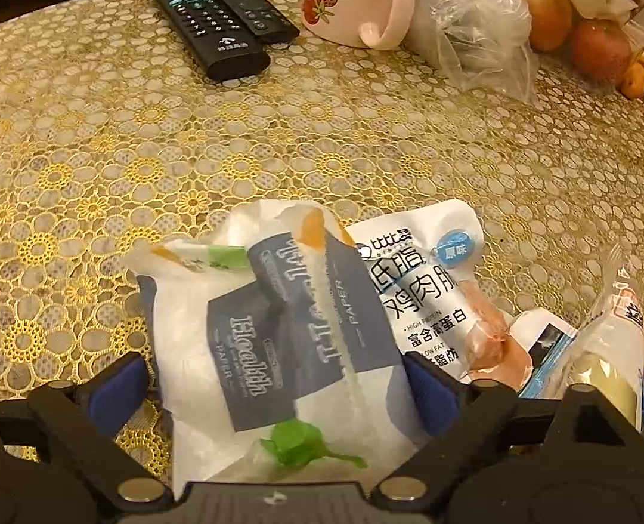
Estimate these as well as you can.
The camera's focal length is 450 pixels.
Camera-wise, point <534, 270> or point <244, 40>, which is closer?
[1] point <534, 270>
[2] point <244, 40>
1
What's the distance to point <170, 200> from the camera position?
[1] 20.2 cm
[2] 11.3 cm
1
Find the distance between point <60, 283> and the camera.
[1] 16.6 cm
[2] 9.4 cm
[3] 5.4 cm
1
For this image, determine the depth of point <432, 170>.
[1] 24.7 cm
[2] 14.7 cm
1
